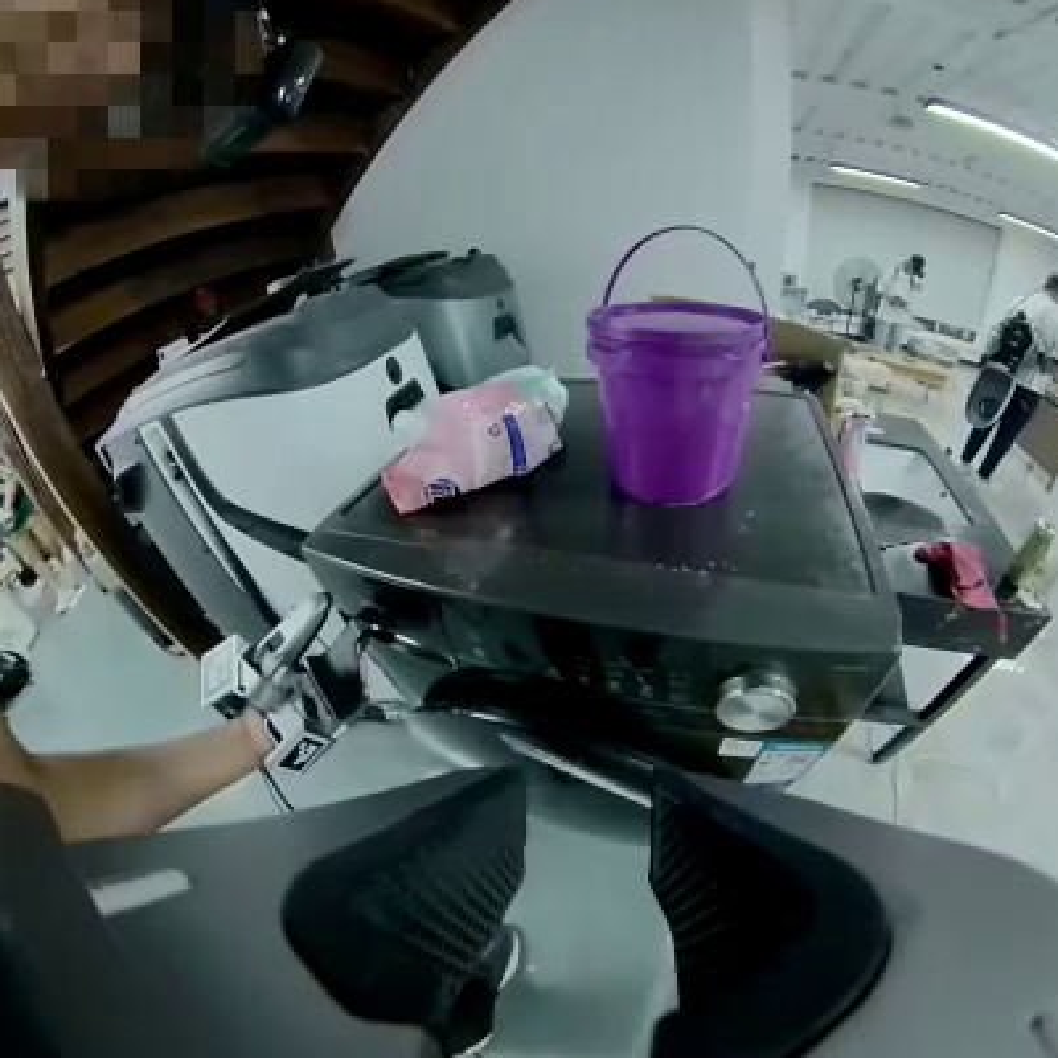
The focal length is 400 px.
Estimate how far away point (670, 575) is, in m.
0.322
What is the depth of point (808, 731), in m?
0.326
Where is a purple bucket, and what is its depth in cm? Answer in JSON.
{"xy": [673, 392], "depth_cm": 30.6}
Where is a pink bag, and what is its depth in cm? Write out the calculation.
Position in the image: (472, 443)
Edge pixels: (458, 392), (490, 485)
Size in pixels = sqrt((490 - 458)**2 + (485 - 392)**2) = 98 px
Actual size ~ 10.2 cm
Depth = focal length * actual size / size in pixels = 400 * 10.2 / 98 = 41.6 cm
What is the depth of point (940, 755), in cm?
107.9
